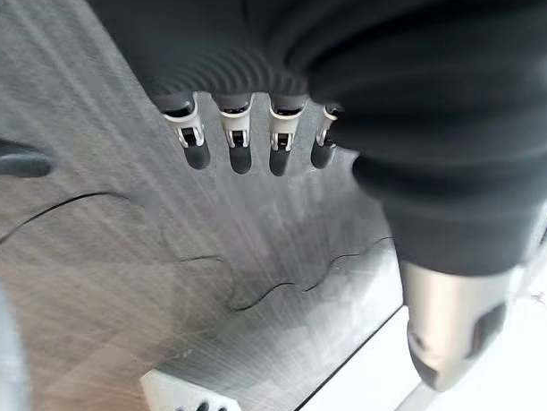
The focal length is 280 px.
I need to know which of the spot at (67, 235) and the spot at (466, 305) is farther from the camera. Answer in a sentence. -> Of the two, the spot at (67, 235) and the spot at (466, 305), the farther is the spot at (67, 235).
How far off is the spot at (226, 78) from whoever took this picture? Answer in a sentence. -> The range from the camera to the spot at (226, 78) is 8.4 cm.
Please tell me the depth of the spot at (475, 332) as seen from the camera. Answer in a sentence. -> The distance between the lens and the spot at (475, 332) is 8.1 cm.
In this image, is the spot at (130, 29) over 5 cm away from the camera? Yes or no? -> yes
